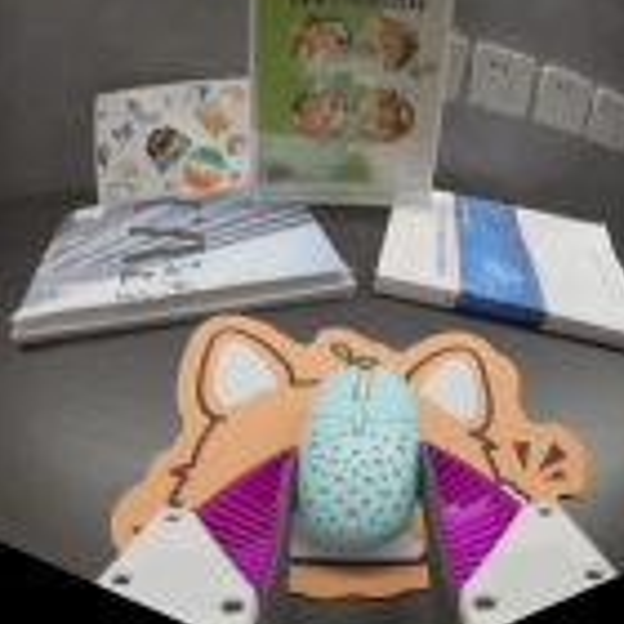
pixel of the pale teal mouse:
(363, 465)
